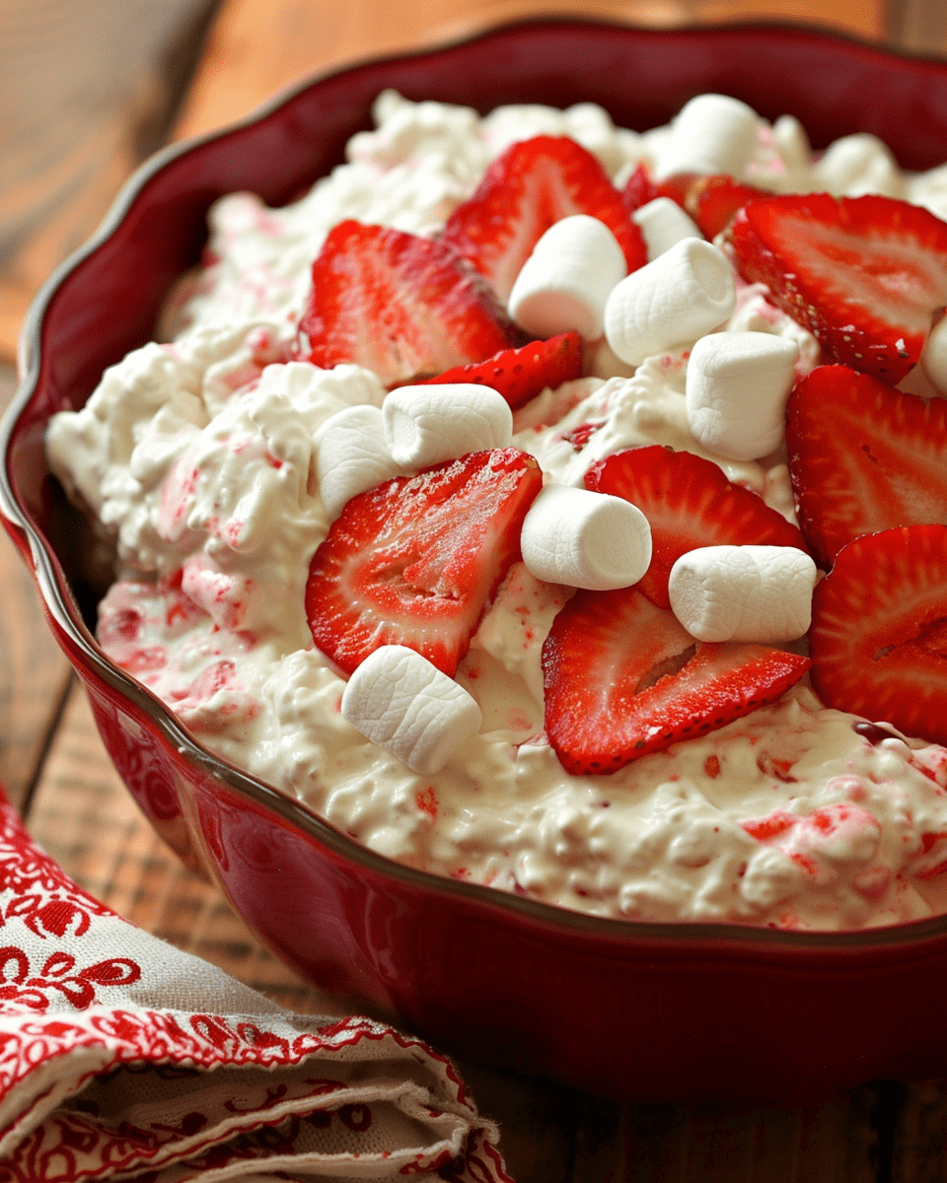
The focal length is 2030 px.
**Question:** distance camera the mini marshmallow at column 744, row 592
Give it in centimeters. A rough figure will do. Digits only.
**Answer:** 20

**Question:** depth from camera for the spot at column 8, row 900
Give it in centimeters. A rough figure will do. Digits only.
**Answer:** 21

**Question:** Range to the sliced strawberry at column 644, row 680 in centimeters? A rough figure will do. Digits only.
**Answer:** 21

**Question:** 8.8 centimetres — is the spot at column 914, row 738 closer than that to the camera? Yes or no?
**Answer:** no

**Question:** How far away does the spot at column 834, row 503 sit from the point where this was shot in centimeters? A rough figure will do. Digits only.
**Answer:** 21

**Question:** depth of the spot at column 375, row 449
Give it in centimeters. A rough figure will do. Digits only.
**Answer:** 22

**Question:** Report the point-to-point distance between the spot at column 375, row 449 and the mini marshmallow at column 744, row 592. Give it in centimeters. A rough figure will do. Digits only.
**Answer:** 4

